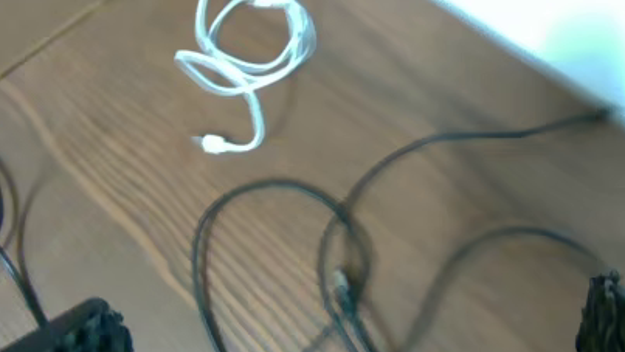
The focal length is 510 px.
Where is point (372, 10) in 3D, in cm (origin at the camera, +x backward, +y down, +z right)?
(-47.9, -16.2, 5.9)

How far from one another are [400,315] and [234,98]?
23.2 cm

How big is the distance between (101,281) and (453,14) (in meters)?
0.386

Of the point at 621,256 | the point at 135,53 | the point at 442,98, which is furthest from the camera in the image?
the point at 135,53

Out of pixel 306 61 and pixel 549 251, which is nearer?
pixel 549 251

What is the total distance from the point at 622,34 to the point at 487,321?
0.779ft

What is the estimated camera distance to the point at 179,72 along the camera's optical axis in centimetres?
46.8

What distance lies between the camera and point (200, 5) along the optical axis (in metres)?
0.489

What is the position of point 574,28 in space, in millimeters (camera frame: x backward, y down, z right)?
(-383, -119, 211)

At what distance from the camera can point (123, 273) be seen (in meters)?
0.405

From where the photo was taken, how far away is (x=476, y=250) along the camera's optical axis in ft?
1.278

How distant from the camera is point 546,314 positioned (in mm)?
369

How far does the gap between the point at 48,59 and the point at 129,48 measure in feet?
0.246

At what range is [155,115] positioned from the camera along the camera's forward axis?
17.85 inches

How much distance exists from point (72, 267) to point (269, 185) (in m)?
0.164

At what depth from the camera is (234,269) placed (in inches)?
15.72

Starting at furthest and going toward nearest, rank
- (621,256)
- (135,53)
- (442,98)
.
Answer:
(135,53), (442,98), (621,256)

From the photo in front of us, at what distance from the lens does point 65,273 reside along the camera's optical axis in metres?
0.409

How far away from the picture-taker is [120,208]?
425 millimetres

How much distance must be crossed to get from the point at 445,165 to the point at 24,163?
358 mm

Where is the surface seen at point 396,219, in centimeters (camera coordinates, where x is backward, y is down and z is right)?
(-40.3, 3.4, 6.8)

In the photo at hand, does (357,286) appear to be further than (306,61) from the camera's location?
No

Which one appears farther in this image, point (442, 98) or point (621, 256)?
point (442, 98)
